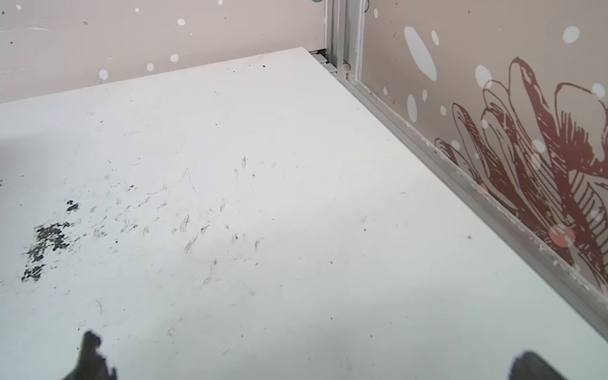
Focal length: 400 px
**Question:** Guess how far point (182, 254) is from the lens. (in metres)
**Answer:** 0.269

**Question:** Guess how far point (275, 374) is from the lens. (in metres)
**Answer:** 0.215

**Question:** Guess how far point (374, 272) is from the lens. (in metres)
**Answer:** 0.259

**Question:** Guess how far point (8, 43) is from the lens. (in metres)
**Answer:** 0.401

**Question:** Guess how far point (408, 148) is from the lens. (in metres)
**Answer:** 0.350

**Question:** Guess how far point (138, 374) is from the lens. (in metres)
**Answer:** 0.215

